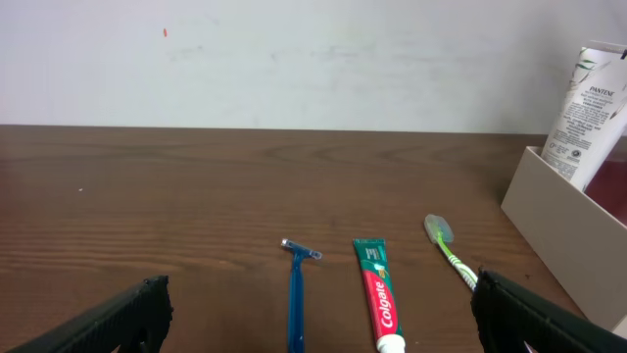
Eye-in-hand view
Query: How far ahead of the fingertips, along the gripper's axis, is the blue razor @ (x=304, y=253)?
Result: around 197 mm
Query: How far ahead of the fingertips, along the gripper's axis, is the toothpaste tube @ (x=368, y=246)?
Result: around 203 mm
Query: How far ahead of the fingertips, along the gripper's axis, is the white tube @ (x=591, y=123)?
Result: around 233 mm
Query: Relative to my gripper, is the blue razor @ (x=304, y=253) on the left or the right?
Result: left
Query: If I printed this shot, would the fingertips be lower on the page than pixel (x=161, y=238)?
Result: yes
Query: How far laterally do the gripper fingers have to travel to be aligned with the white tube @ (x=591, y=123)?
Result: right by 273 mm
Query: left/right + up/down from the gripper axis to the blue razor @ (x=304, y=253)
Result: left by 11 mm; down by 149 mm
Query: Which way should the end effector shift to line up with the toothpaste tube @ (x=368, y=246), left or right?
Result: right
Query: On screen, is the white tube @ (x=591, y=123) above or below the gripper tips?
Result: above
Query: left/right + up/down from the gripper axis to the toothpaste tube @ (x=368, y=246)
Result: right by 58 mm; down by 144 mm
